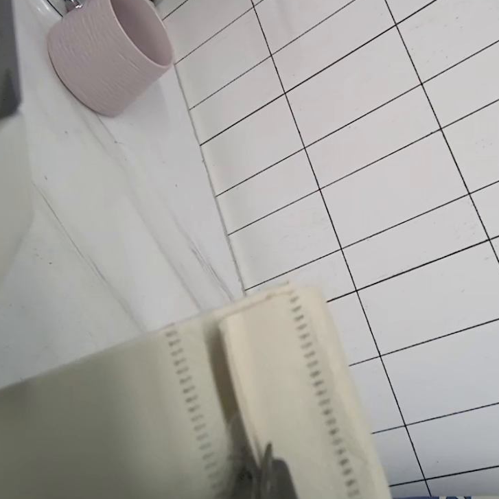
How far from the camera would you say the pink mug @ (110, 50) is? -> 43.3 cm
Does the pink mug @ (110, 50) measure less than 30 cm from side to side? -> yes
